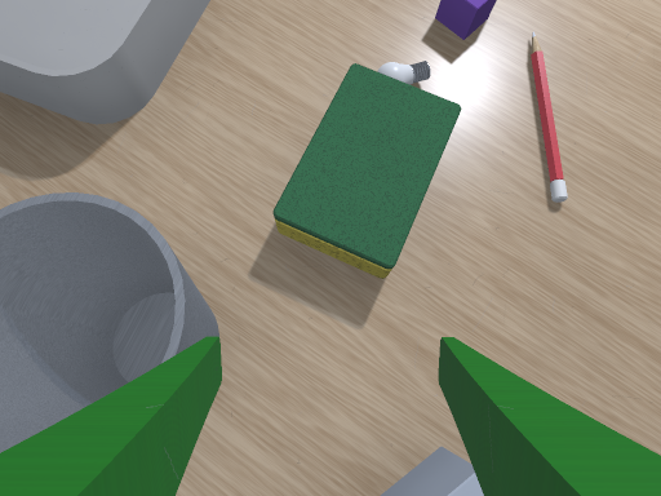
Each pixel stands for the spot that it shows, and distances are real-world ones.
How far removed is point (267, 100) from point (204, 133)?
47mm

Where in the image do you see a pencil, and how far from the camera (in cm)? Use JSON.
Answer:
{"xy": [548, 124], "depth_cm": 26.9}

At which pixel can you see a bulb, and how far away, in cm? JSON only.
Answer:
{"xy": [407, 71], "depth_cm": 26.6}

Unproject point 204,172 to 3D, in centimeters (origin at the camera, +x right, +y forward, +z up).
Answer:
(-7.8, 26.1, 4.7)

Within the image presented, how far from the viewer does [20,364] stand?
16.3cm

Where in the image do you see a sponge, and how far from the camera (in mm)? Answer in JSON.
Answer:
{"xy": [367, 171], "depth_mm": 231}

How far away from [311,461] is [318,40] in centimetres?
26.5

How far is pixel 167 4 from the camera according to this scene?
0.256 meters

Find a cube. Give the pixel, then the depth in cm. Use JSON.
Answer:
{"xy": [464, 14], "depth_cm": 28.0}

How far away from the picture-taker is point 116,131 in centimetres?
26.7

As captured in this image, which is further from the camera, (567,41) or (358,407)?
(567,41)

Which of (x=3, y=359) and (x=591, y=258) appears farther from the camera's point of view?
(x=591, y=258)

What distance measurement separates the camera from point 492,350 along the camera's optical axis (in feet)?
0.772

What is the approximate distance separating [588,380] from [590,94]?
189mm

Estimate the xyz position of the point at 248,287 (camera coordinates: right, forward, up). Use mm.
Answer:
(-47, 241, -23)

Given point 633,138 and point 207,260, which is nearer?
point 207,260

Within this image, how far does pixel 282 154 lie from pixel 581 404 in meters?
0.225

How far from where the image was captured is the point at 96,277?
0.635 feet

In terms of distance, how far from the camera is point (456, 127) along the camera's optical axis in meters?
0.276

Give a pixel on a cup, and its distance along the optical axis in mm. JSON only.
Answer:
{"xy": [84, 306], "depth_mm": 200}

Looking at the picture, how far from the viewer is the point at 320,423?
0.222m

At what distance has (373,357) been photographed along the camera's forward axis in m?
0.232
